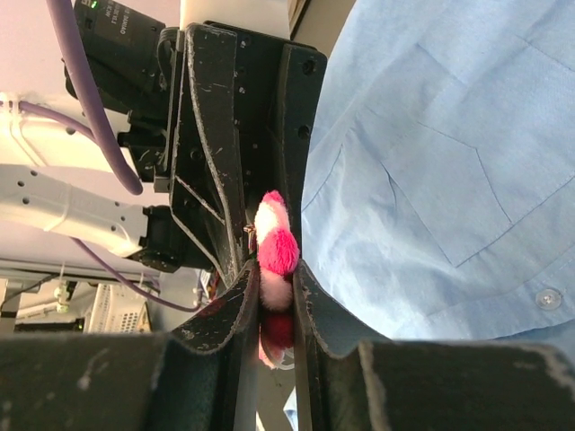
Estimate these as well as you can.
Give the depth of the surface at column 108, row 233 relative to the camera. (Unit: inches)

17.7 inches

Calculate the distance from the surface at column 258, row 308 to the surface at column 476, row 315. (Unit: inches)

6.2 inches

Find the difference in distance from the camera, the surface at column 20, row 215 versus the surface at column 258, row 308. (Unit: inches)

10.9 inches

How far away from the viewer does the surface at column 250, row 190 sit? (Unit: inches)

8.1 inches

Estimate depth: the surface at column 526, row 337. (Unit: inches)

7.4 inches

Estimate depth: the surface at column 381, row 30. (Unit: inches)

13.5 inches

How far is the surface at column 476, row 315 from where the picture was taken? (Unit: inches)

8.2 inches

